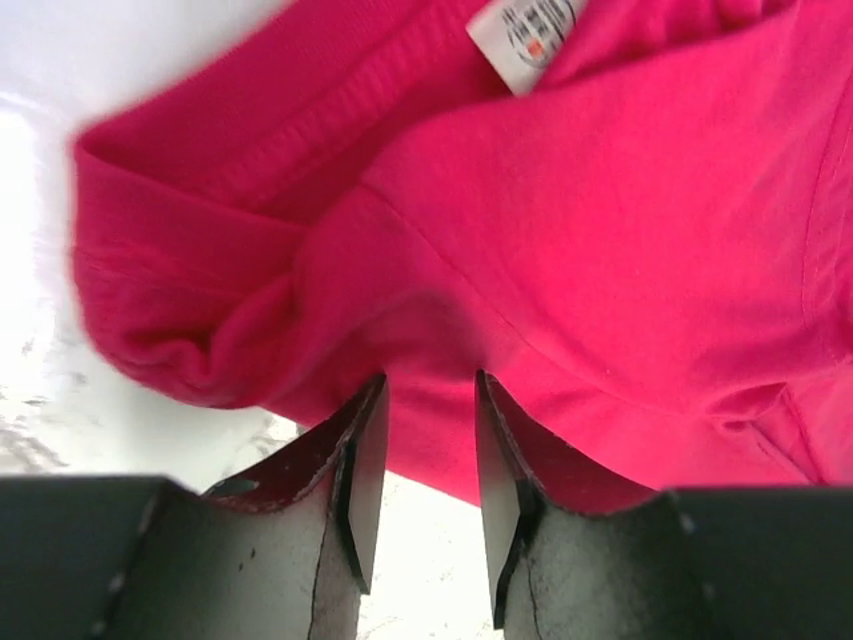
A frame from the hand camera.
Depth-wise, along the approach, the red cloth at (339, 207) lies in front of the fingers by 18 millimetres.
Compared with the fingertips, the red cloth at (339, 207) sits off to the side by 21 millimetres to the left.
In the pointing direction, the distance still to close between the jaws and the white label at (520, 34) is 47 millimetres.
The off-center distance of the white label at (520, 34) from the gripper centerline is 22 millimetres to the right.
